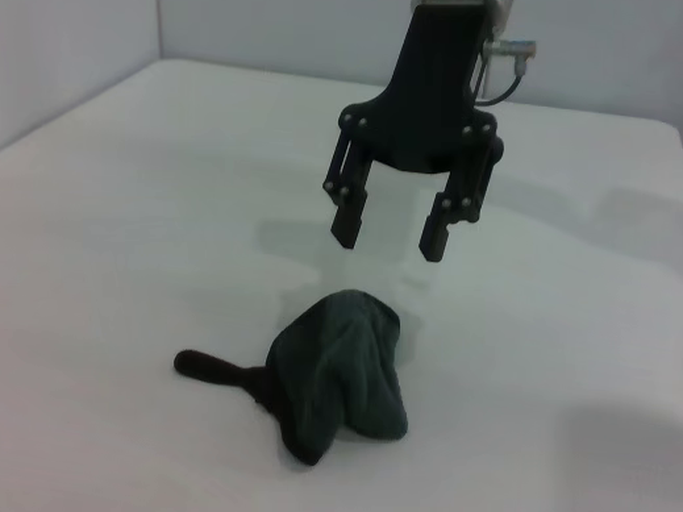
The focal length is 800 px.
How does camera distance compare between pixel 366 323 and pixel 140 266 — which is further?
pixel 140 266

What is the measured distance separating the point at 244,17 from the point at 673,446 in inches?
26.92

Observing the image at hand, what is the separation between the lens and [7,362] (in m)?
0.459

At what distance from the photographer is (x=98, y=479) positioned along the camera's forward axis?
0.388 metres

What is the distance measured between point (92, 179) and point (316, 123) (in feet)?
0.800

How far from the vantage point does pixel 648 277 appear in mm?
584

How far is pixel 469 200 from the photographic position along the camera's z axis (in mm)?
461

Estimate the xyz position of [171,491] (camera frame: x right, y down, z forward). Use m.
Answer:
(-0.081, 0.112, 0.385)

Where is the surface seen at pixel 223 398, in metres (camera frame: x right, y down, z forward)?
(-0.065, 0.078, 0.443)

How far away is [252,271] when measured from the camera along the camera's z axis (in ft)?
1.830

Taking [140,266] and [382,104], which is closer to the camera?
[382,104]

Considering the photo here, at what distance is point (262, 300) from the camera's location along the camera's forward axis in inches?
20.78

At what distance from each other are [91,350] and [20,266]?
114 mm

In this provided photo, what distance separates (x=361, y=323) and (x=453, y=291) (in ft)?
0.366

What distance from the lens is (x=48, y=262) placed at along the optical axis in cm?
55.2

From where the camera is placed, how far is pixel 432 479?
40.2cm

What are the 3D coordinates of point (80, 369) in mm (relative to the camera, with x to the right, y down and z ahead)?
(-148, 64, 457)

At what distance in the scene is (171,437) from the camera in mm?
415

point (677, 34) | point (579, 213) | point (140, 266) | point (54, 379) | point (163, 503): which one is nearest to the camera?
point (163, 503)

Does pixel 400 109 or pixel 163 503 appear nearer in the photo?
pixel 163 503

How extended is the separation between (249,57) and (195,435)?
625 mm

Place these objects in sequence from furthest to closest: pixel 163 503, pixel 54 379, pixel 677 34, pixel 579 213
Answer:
pixel 677 34 → pixel 579 213 → pixel 54 379 → pixel 163 503

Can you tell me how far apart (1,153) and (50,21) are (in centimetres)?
13.6
